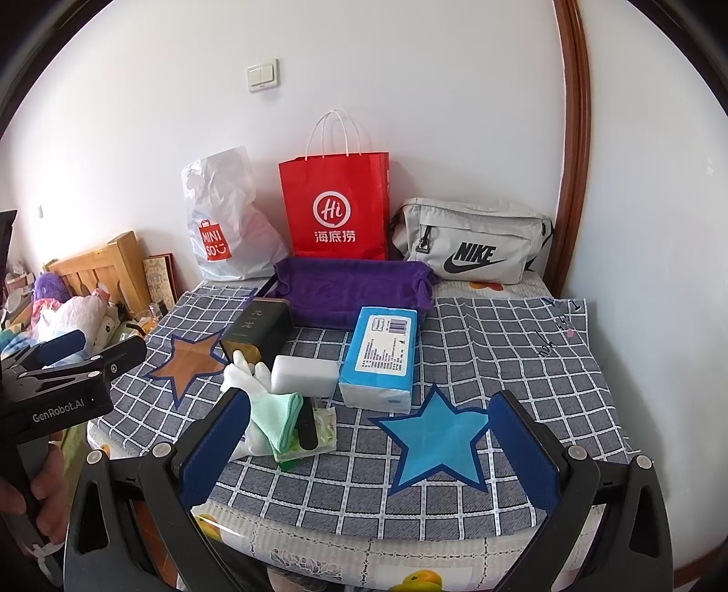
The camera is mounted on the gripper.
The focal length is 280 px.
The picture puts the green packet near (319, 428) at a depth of 29.8 centimetres.
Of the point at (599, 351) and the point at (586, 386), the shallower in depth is the point at (586, 386).
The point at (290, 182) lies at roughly 56.2 centimetres from the camera.
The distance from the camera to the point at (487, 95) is 49.0 centimetres.
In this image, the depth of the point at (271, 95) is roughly 53.0 centimetres.
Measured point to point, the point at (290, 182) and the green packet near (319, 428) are 50.9 centimetres apart.
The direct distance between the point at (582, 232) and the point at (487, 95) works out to 42.5 centimetres.
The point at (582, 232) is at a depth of 56.4 centimetres.
